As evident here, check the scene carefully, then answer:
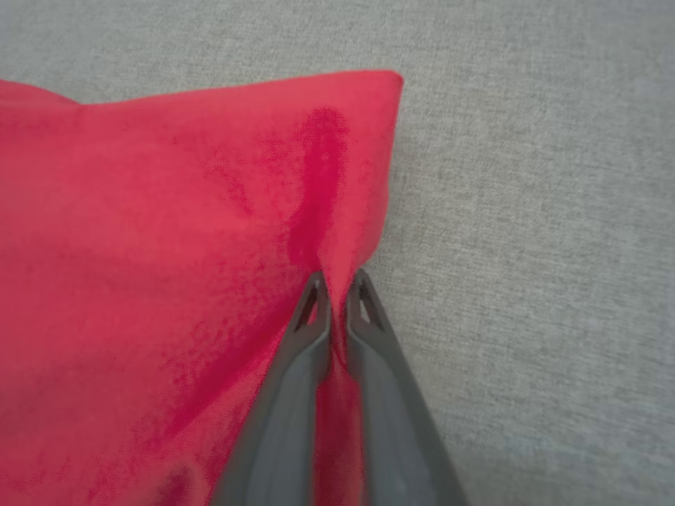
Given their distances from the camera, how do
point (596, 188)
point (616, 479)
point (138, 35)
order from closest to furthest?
1. point (616, 479)
2. point (596, 188)
3. point (138, 35)

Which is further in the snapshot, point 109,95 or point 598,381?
point 109,95

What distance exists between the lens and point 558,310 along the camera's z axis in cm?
10.9

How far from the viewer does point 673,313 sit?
4.16 inches

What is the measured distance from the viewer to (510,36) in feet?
0.478

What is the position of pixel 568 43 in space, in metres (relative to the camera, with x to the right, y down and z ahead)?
(0.095, -0.086, 0.142)

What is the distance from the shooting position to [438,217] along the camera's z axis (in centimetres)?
12.2

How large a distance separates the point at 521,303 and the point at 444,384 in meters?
0.035

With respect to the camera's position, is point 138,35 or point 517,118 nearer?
point 517,118

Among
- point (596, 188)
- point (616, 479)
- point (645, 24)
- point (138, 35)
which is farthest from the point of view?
point (138, 35)

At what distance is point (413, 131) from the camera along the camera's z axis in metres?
0.134

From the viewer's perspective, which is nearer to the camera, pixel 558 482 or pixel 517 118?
pixel 558 482

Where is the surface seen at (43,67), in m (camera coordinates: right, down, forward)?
(-0.160, -0.101, 0.177)

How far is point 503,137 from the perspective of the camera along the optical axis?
12.9 cm

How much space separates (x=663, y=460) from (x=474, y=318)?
0.206ft

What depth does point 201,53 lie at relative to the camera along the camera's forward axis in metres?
0.162

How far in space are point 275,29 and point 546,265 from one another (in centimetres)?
15.5

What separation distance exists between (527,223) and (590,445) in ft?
0.223

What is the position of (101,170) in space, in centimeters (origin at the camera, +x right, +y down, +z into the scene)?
(-9.0, -3.2, 12.8)

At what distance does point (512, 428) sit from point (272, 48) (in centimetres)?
17.5

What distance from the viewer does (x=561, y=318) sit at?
0.108m

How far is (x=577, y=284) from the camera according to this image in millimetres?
111

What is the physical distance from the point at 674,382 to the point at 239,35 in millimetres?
213
